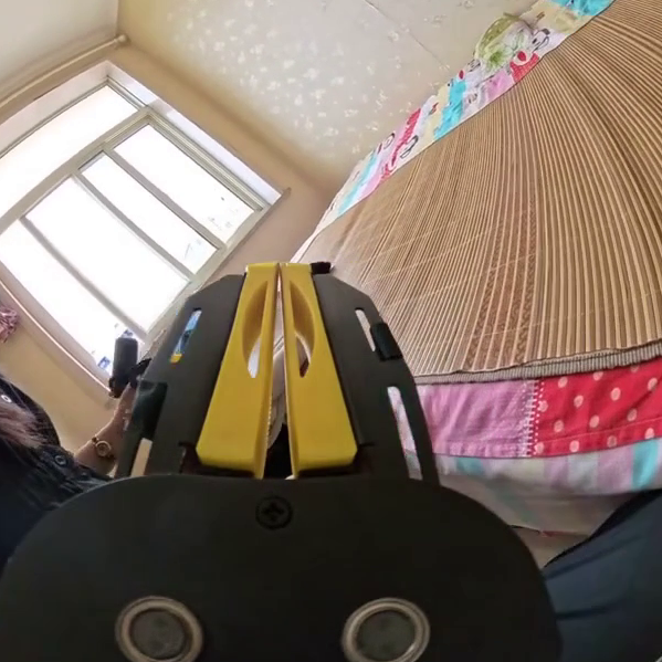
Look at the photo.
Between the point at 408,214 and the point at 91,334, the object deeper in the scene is the point at 91,334.
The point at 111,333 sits 1.82 metres from the camera.
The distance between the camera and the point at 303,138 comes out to 2.09 metres.
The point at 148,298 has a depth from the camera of 1.99 metres.
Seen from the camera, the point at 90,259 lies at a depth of 1.77 metres.
